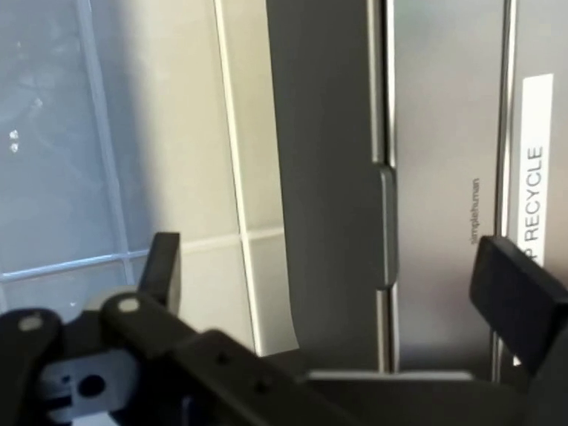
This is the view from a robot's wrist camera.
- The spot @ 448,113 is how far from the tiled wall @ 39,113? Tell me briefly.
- They're about 32.3 cm apart.
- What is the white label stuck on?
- a metallic silver surface
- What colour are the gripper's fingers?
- black
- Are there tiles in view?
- yes
